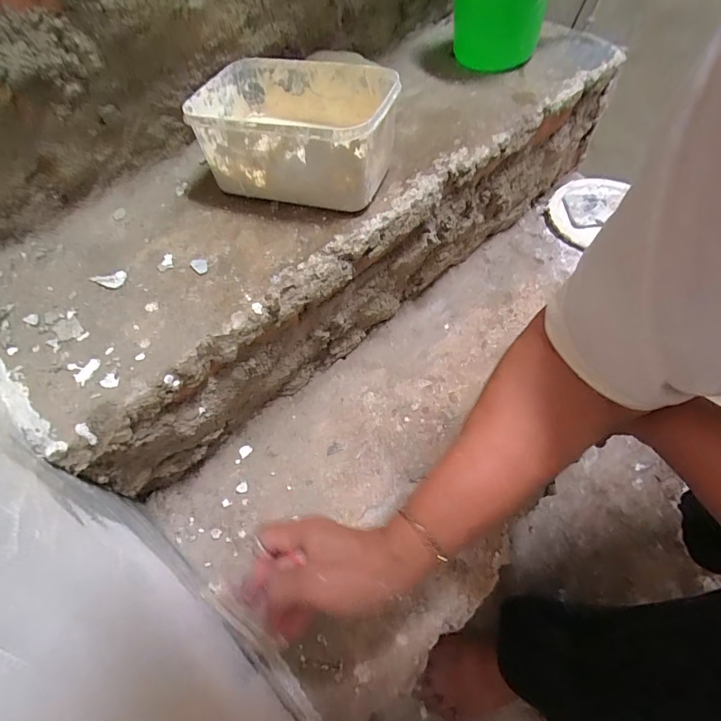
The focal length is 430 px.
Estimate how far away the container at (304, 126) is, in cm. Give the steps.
Opposite edges: (183, 119), (395, 119)
Physical span ≈ 22.6 cm
Span in pixels = 395 - 183 = 212 px
Depth = focal length × physical span / span in pixels = 430 × 22.6 / 212 = 45.8 cm
